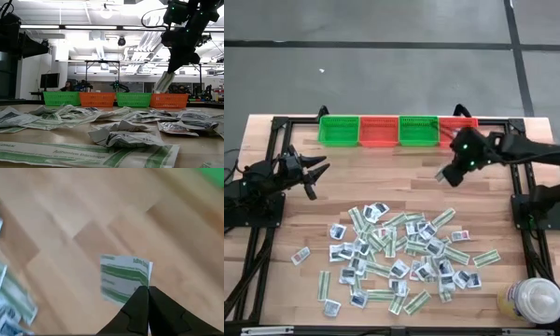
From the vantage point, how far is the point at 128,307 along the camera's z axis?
0.252 feet

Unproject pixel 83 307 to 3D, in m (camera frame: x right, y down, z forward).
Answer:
(-0.034, 0.068, 0.238)

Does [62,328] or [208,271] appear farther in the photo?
[62,328]

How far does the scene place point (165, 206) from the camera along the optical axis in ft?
0.77

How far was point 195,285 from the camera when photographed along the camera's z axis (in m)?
0.21

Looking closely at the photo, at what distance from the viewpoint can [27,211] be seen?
0.933 feet

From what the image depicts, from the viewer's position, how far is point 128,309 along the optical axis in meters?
0.07

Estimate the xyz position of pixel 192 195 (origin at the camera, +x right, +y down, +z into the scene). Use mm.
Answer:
(99, -70, 227)

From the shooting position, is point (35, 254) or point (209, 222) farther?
point (35, 254)

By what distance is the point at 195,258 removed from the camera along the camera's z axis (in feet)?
0.70

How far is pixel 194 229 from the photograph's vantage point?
0.22 metres

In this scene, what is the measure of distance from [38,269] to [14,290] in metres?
0.04

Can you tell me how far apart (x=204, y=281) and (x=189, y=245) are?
0.04m

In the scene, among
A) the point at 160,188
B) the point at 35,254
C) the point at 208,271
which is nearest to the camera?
the point at 208,271

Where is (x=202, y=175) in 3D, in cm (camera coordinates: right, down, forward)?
(11.1, -9.4, 22.8)

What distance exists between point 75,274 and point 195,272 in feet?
0.49

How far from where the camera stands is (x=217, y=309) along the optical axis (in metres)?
0.20

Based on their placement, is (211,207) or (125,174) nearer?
(211,207)

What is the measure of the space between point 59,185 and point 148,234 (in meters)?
0.15

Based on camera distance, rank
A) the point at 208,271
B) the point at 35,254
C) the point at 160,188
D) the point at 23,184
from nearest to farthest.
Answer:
the point at 208,271 → the point at 160,188 → the point at 35,254 → the point at 23,184

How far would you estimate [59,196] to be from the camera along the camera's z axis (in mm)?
275

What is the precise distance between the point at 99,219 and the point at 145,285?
157 mm

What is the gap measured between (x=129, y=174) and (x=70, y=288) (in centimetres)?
16.7
